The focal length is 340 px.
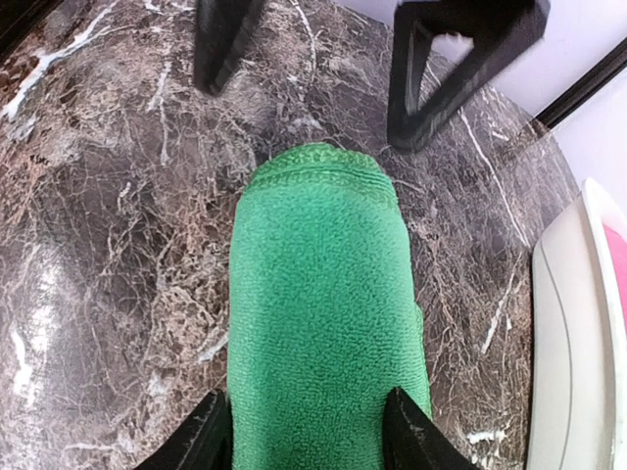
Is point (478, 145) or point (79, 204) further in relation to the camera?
point (478, 145)

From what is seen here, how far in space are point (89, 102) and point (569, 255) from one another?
31.9cm

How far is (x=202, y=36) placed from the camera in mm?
71

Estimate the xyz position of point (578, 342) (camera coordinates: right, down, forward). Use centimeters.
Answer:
(17.0, 6.6, 15.4)

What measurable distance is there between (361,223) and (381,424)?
0.056m

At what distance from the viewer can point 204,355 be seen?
12.1 cm

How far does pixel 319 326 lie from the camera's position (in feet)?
0.274

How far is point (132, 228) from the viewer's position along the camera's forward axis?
0.130m

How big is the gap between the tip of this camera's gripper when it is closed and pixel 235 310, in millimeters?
36

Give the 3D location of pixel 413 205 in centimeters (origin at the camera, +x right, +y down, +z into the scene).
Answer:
(7.1, -2.0, 20.9)

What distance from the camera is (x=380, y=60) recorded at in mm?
287

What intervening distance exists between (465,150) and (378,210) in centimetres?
22.7

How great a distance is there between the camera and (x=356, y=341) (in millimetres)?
83

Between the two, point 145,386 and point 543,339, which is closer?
point 145,386

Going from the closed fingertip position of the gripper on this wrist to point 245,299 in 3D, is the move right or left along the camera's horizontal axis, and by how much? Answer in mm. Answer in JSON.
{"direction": "left", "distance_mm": 17}

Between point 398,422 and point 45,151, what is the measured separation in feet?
0.590

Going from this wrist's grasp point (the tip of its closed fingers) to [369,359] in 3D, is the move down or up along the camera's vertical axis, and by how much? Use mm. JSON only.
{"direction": "up", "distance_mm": 20}

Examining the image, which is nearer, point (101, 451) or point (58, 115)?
point (101, 451)

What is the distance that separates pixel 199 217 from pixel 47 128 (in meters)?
0.096

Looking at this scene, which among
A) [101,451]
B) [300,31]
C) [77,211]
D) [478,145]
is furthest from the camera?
[478,145]

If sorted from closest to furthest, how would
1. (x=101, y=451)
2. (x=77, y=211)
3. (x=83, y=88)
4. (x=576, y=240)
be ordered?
(x=101, y=451) → (x=77, y=211) → (x=83, y=88) → (x=576, y=240)

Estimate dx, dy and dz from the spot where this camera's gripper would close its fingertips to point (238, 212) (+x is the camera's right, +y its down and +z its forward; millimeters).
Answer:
(-22, -59, 13)

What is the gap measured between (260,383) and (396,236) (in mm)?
58

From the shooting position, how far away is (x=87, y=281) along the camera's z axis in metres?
0.113

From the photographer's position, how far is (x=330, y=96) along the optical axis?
0.224 m

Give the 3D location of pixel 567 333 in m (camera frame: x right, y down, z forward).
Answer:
(0.171, 0.063, 0.166)

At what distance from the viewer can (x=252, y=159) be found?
0.172 meters
